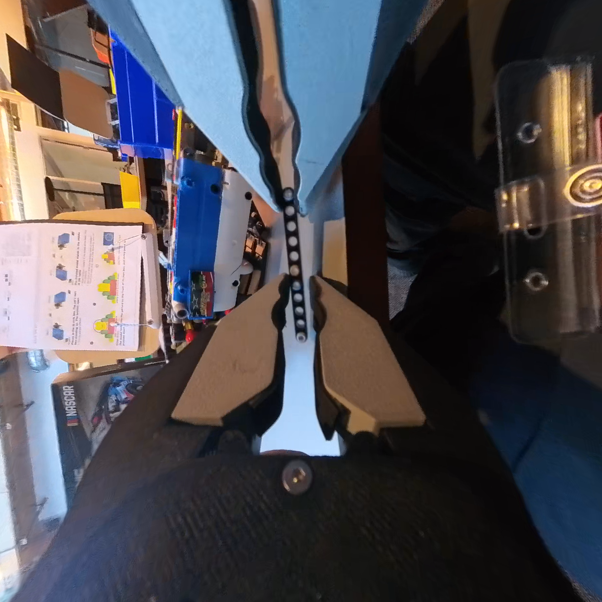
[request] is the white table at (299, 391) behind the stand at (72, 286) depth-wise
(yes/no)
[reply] No.
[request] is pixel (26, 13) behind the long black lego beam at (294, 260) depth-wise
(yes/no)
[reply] Yes.
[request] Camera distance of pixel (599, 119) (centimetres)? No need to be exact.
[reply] Around 9 cm.
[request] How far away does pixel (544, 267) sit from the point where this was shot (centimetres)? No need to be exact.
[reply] Around 9 cm.
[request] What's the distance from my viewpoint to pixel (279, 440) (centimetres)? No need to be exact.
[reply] Around 21 cm.
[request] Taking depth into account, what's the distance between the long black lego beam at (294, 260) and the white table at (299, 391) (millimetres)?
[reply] Around 94 mm.
